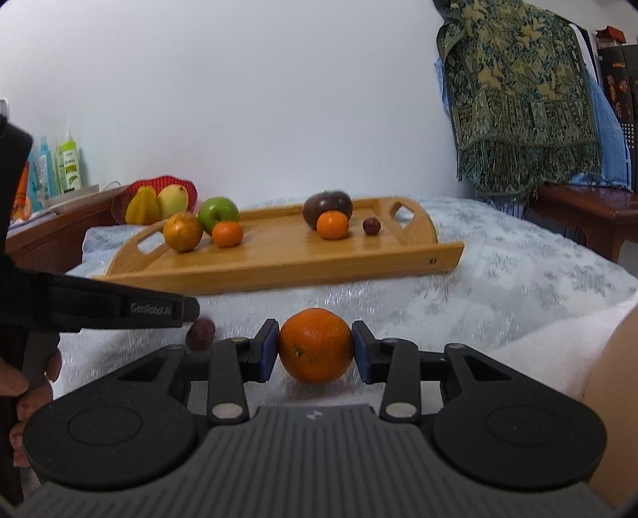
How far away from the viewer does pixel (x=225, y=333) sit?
21.1 centimetres.
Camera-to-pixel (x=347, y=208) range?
37.7 centimetres.
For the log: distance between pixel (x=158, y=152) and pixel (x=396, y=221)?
70.1 centimetres.
